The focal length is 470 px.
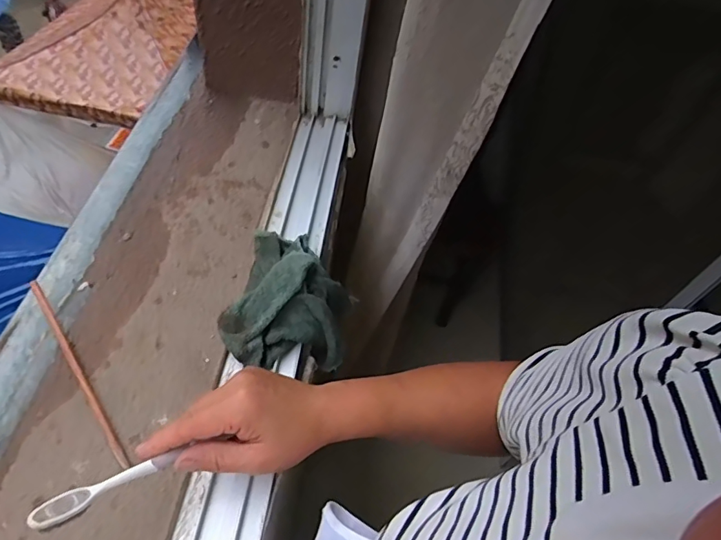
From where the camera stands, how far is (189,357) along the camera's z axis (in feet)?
1.45

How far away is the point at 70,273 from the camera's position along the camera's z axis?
483mm

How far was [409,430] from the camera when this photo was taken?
1.263ft

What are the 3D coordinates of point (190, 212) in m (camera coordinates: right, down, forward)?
(-0.197, -0.067, 0.546)

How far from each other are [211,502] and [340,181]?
393 mm

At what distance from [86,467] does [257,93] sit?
0.49 metres

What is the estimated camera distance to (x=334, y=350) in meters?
0.47

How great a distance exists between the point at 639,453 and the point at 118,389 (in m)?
0.40

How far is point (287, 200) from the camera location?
1.862 ft

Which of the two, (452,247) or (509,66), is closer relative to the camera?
(509,66)

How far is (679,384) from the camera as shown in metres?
0.22

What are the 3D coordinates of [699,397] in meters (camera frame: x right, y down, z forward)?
(0.150, 0.056, 0.209)

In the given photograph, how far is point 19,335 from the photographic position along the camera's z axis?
1.437ft

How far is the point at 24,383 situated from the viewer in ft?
1.37

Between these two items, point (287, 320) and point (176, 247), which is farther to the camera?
point (176, 247)

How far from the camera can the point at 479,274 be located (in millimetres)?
1513

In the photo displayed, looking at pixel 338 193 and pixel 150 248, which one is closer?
pixel 150 248

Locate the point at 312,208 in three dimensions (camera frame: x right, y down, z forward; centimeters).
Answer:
(-5.7, -7.2, 55.6)

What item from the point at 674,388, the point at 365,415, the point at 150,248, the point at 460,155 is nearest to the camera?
the point at 674,388

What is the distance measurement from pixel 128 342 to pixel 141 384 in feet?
0.15

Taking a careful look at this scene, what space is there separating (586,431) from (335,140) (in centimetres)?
48.3

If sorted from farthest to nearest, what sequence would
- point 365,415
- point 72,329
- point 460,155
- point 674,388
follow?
point 460,155
point 72,329
point 365,415
point 674,388

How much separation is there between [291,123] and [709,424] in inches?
22.54
